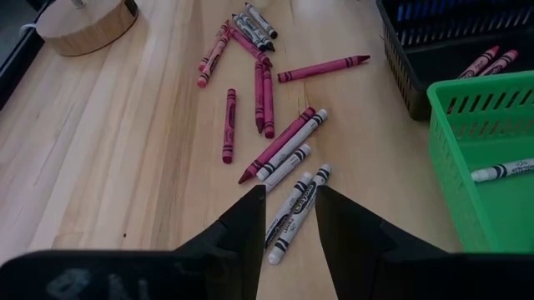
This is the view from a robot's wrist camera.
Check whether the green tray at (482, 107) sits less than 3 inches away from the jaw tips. No
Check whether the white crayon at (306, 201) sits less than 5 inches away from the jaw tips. Yes
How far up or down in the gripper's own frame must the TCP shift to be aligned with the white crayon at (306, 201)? Down 1.8 inches
